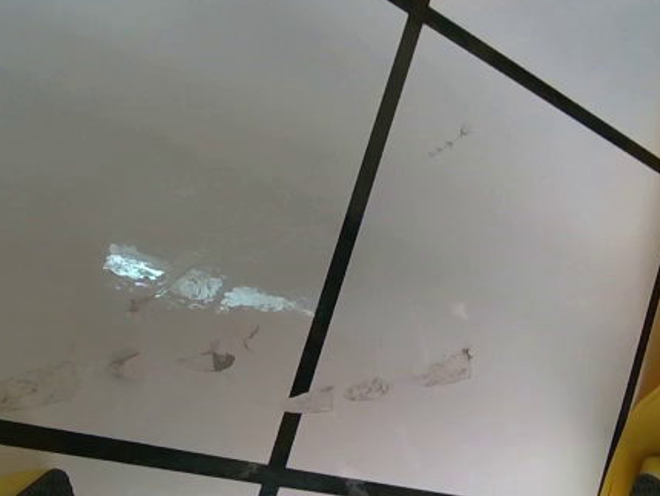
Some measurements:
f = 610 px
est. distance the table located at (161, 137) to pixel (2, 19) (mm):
29
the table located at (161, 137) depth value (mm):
107
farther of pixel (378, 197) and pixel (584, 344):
pixel (584, 344)
